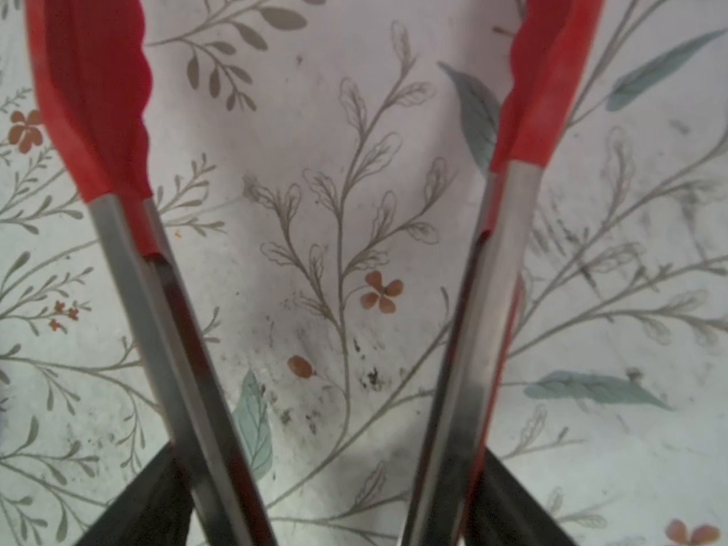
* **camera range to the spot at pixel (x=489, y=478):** 8.4 centimetres
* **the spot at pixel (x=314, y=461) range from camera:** 12.3 centimetres
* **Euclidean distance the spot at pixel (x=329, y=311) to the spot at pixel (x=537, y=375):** 6.0 centimetres
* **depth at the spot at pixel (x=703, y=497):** 11.6 centimetres
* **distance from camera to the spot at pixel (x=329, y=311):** 11.6 centimetres
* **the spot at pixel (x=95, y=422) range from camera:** 12.7 centimetres
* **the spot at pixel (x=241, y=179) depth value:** 11.2 centimetres
